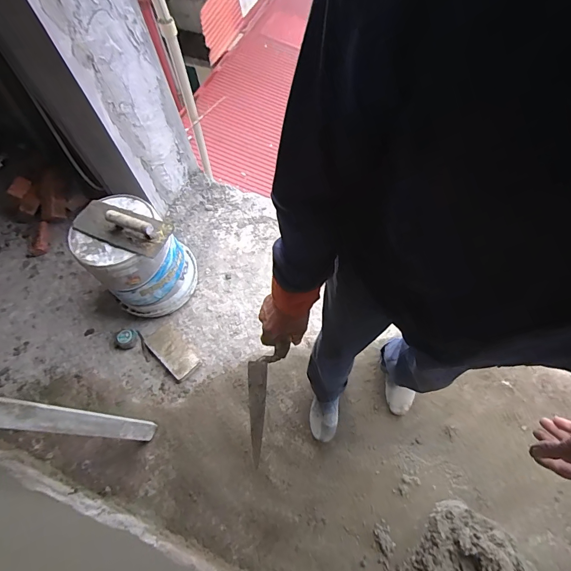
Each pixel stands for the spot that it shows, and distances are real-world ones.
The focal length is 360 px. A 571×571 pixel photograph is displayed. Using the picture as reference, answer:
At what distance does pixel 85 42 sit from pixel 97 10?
0.09m

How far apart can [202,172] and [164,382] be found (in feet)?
3.00

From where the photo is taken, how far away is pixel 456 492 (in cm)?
105.3

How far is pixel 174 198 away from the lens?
1.56 m

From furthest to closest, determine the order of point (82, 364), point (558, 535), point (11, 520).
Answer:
point (82, 364)
point (558, 535)
point (11, 520)

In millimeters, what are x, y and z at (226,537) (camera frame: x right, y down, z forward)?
(-164, 711, 1032)

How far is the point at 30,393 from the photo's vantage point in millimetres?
1270

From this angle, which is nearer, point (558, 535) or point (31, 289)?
point (558, 535)

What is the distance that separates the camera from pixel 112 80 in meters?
1.08

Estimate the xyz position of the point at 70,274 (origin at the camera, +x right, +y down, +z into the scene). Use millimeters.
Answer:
(-844, -44, 1459)

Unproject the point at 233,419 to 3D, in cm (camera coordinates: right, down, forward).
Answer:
(-16.9, 44.0, 119.6)

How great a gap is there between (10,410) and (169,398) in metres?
0.52

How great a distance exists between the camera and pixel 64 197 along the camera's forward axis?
1.56 meters

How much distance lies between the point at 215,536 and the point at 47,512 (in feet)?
1.41

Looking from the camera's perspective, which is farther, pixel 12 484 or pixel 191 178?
pixel 191 178

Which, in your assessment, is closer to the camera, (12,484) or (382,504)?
(12,484)

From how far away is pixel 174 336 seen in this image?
131.1cm

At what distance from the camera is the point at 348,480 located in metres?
1.09

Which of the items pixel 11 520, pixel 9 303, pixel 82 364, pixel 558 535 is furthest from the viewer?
pixel 9 303

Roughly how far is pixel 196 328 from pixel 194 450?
405 mm

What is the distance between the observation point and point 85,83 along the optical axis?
1016mm

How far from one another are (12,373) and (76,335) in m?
0.23

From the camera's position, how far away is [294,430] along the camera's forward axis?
3.823ft
